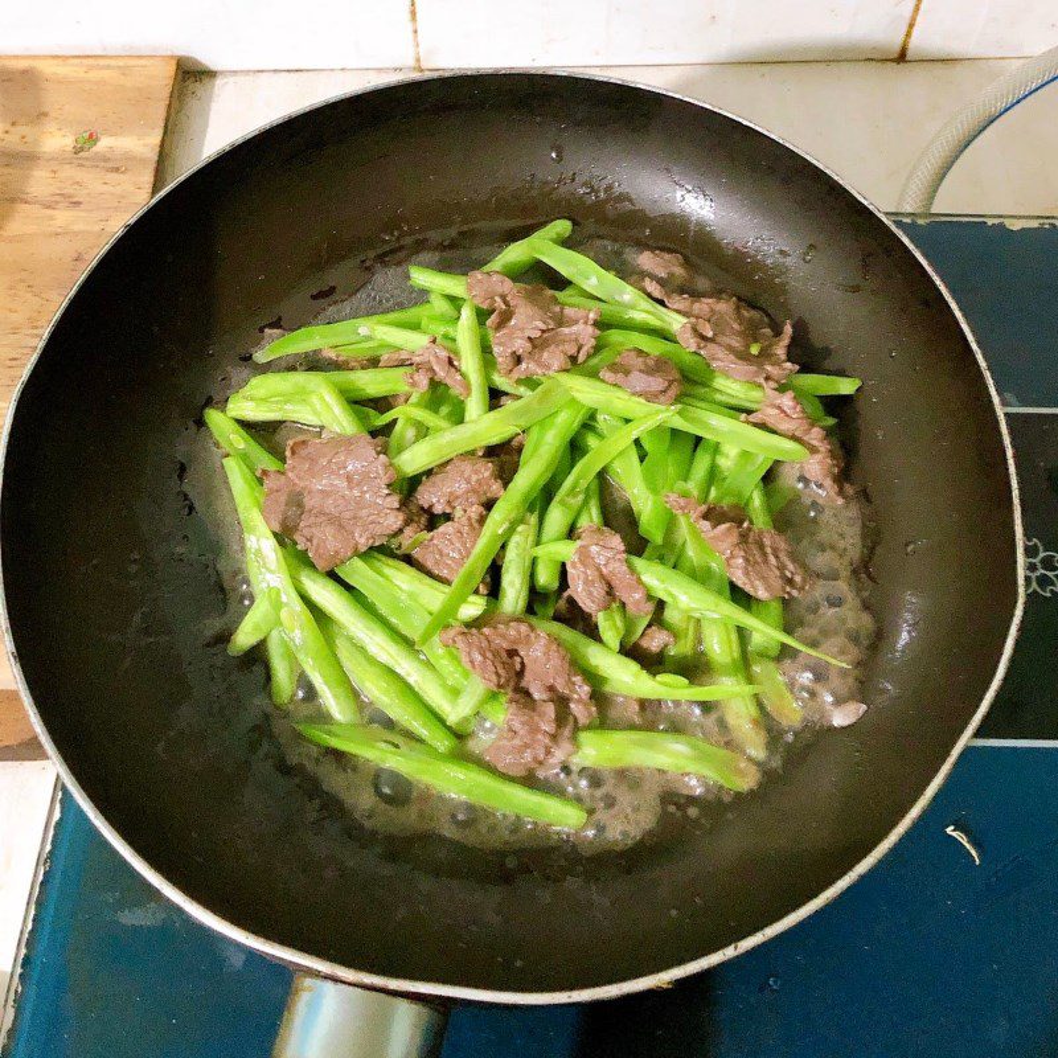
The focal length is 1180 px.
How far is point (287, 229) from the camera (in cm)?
37.3
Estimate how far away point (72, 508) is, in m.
0.329
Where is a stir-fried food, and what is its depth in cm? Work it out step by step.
Position in the image: (534, 528)
Edge pixels: (244, 533), (847, 507)
Apparent size = sqrt((847 - 244)^2 + (533 - 507)^2) = 604 px
True size ≈ 17.0 cm
Distance = focal length * true size / apparent size = 1180 * 17.0 / 604 = 33.2 cm
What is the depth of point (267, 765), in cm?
31.7
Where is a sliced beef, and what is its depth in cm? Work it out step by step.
Position in the image: (527, 692)
Edge pixels: (492, 620), (560, 762)
Apparent size = sqrt((560 - 492)^2 + (762 - 620)^2) = 157 px
True size ≈ 4.1 cm
Distance = focal length * true size / apparent size = 1180 * 4.1 / 157 = 30.8 cm
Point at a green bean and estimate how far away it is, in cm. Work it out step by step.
Position in the image: (446, 771)
Edge pixels: (303, 724), (583, 821)
Apparent size = sqrt((583 - 303)^2 + (821 - 724)^2) = 296 px
True size ≈ 7.8 cm
Distance = focal length * true size / apparent size = 1180 * 7.8 / 296 = 31.1 cm
